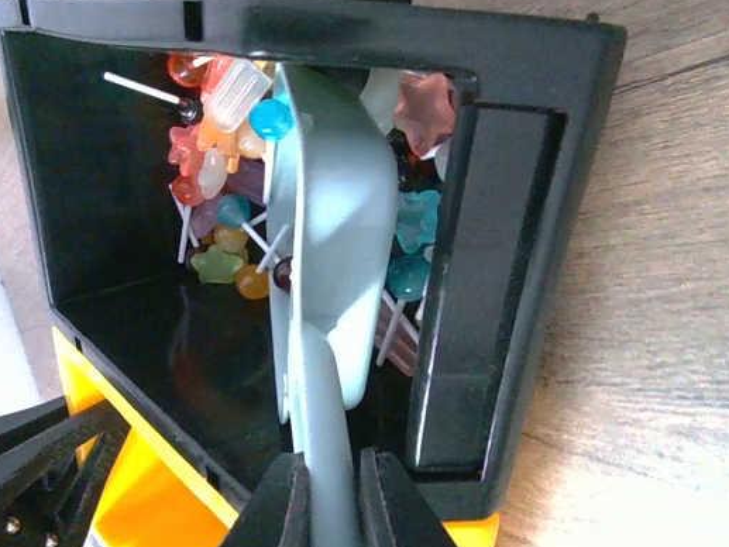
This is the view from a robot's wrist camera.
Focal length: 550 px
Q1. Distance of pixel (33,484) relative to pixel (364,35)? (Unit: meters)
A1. 0.241 m

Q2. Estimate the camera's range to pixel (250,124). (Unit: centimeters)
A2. 17.7 cm

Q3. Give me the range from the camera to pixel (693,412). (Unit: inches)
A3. 5.3 in

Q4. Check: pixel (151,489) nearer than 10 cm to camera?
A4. no

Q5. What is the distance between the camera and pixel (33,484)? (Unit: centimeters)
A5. 22.9 cm

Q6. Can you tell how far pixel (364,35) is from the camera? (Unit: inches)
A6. 3.5 in

